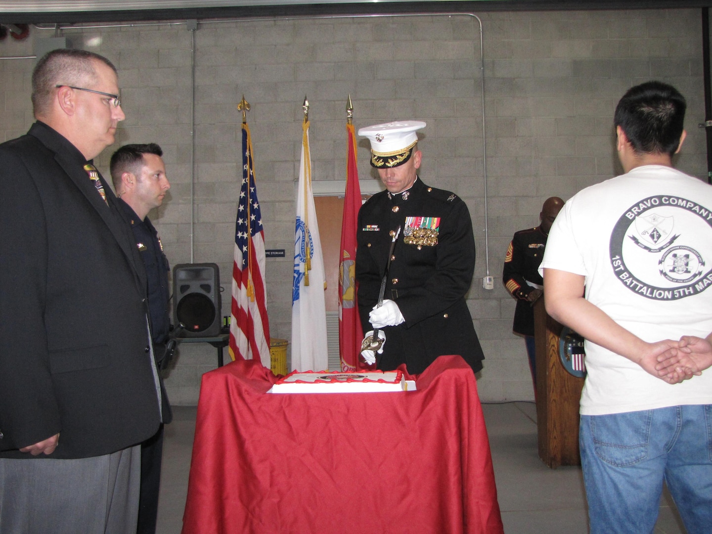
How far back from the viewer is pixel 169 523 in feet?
7.89

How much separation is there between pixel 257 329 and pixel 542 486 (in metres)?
2.27

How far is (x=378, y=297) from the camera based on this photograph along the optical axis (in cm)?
198

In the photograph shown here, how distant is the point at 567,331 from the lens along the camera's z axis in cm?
290

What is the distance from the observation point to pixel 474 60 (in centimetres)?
478

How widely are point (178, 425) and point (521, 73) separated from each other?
4.25m

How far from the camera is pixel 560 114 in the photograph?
4789 mm

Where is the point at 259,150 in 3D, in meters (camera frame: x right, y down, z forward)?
(-0.89, -1.08, 4.84)

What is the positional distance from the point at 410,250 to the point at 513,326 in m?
2.40

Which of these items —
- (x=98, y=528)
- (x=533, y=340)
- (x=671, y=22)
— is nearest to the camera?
(x=98, y=528)

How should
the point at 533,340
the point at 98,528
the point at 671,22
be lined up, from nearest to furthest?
1. the point at 98,528
2. the point at 533,340
3. the point at 671,22

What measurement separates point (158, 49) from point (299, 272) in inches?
109

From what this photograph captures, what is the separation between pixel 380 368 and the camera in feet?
6.46

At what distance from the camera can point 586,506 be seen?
246cm

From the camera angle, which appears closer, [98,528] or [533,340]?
[98,528]

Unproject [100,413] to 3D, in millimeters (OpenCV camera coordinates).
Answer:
(-539, 310, 1105)

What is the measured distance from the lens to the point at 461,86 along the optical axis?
4.79 meters

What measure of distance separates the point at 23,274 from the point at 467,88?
175 inches

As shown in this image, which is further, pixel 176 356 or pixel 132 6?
pixel 176 356

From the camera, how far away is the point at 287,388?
1254 millimetres

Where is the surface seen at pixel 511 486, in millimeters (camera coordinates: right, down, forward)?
(820, 1160, 2762)

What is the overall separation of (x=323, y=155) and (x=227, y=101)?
1025 mm

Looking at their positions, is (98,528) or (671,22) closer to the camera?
(98,528)
